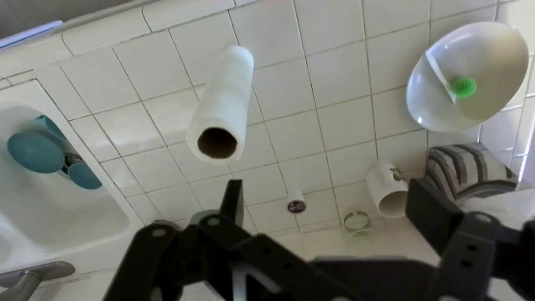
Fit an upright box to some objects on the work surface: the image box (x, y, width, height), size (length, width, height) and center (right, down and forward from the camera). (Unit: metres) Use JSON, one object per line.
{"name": "white paper towel roll", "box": [186, 46, 68, 118], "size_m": [0.064, 0.063, 0.277], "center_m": [-0.060, -0.089, 0.461]}

